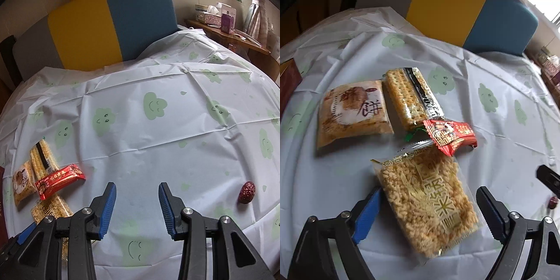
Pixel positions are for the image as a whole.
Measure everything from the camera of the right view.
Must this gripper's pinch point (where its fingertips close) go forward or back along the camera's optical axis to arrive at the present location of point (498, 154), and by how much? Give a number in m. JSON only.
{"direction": "forward", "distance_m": 0.037}

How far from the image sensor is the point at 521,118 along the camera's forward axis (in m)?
0.214

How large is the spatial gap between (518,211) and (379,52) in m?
0.342

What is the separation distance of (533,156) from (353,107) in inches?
11.68

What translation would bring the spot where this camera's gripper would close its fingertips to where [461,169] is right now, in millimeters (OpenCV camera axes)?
(38, -12, 16)

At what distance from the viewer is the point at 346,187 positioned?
109mm

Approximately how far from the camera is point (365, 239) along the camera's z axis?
0.304 ft

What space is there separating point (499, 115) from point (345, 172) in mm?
236

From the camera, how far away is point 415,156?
0.115m

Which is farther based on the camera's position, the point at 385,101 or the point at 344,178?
the point at 385,101

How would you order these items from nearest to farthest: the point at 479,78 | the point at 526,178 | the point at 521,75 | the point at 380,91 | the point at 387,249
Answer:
the point at 387,249, the point at 380,91, the point at 526,178, the point at 479,78, the point at 521,75

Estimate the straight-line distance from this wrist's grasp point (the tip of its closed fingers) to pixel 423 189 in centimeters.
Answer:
2.3

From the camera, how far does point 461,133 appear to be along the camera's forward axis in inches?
5.22

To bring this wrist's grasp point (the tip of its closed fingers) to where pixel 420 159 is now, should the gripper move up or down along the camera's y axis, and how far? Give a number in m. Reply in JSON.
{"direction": "up", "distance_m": 0.028}

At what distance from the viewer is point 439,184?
0.364 feet

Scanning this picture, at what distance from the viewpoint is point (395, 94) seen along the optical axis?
14.1cm

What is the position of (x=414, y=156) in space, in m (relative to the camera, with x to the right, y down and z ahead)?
(-0.005, 0.014, 0.115)

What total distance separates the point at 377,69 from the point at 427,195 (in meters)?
0.182

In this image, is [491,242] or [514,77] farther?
[514,77]

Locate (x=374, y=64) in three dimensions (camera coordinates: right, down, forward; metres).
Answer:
(-0.072, -0.118, 0.175)

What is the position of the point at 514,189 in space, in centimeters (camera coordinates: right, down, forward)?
(13.9, 7.0, 14.9)

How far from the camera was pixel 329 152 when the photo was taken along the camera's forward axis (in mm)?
117

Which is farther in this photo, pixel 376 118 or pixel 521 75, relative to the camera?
pixel 521 75

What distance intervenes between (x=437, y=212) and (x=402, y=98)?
12.0cm

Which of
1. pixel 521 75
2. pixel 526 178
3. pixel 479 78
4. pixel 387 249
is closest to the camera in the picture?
pixel 387 249

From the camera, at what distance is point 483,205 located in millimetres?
86

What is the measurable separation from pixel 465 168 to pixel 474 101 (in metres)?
0.109
